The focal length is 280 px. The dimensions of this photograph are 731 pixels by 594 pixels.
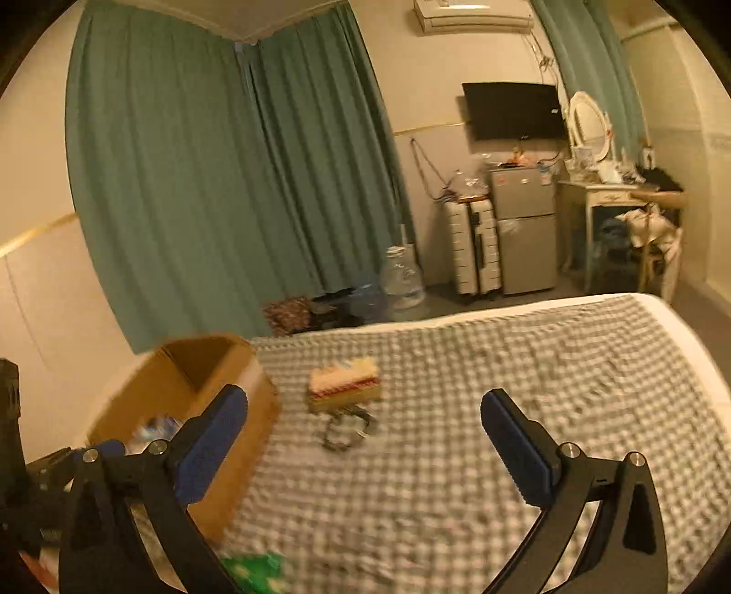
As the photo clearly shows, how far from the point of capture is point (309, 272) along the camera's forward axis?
218.8 centimetres

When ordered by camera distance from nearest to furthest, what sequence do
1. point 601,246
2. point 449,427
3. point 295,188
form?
point 449,427
point 601,246
point 295,188

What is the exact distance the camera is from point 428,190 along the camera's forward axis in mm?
1768

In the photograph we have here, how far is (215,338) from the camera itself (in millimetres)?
378

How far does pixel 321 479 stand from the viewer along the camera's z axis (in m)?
0.30

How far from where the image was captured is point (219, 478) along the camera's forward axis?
9.61 inches

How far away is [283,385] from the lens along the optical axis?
0.47m

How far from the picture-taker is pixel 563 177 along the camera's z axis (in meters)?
1.39

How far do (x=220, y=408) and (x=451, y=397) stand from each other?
1.088 feet

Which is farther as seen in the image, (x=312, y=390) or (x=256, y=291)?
(x=256, y=291)

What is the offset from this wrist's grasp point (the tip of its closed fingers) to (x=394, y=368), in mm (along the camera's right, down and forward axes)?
(44, 62, 309)

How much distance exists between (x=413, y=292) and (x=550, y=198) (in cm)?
102.1

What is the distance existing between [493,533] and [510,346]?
0.876ft

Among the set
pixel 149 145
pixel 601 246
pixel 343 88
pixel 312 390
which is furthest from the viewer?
pixel 343 88

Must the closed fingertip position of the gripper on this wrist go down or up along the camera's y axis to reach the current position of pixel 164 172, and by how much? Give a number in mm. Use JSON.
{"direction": "up", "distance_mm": 621}

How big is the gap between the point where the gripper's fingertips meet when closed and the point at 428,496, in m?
0.21

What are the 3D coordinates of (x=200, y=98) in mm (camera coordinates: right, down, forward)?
(-925, -1167, 1053)

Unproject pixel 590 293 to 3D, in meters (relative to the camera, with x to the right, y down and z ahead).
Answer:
(1.386, -0.083, 1.334)

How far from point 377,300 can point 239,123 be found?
4.920 ft

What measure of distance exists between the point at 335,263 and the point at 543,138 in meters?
1.84

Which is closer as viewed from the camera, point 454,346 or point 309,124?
point 454,346

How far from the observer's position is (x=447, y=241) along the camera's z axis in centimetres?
177.4

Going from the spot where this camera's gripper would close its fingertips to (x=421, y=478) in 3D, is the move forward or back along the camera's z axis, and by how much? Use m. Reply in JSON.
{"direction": "forward", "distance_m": 0.137}

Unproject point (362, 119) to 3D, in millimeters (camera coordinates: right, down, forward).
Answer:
(-22, -1290, 1642)

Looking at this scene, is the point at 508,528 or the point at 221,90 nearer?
the point at 508,528

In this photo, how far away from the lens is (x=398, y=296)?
1588 millimetres

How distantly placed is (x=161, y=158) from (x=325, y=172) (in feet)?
3.98
